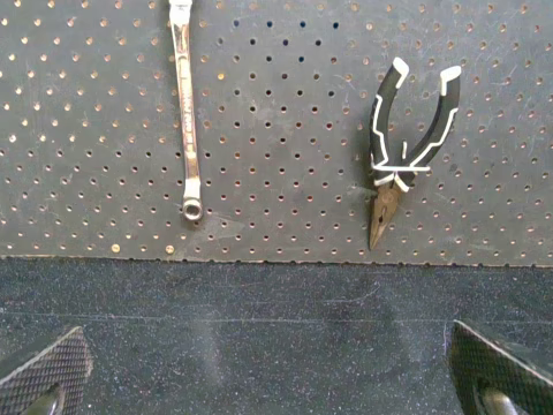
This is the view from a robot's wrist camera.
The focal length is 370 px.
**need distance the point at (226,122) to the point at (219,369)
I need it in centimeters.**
About 19.3 centimetres apart.

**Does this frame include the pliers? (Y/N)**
Y

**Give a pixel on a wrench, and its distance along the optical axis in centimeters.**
(187,115), 30.7 centimetres

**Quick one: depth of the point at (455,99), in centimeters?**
Somewhere near 26.9 centimetres.

